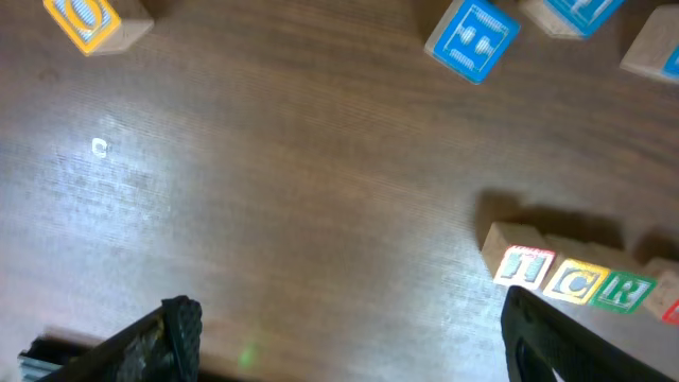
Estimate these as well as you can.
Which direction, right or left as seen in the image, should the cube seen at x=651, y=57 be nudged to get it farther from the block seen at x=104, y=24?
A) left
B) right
B
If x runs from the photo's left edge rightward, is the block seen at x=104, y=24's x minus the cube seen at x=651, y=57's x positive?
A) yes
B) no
B
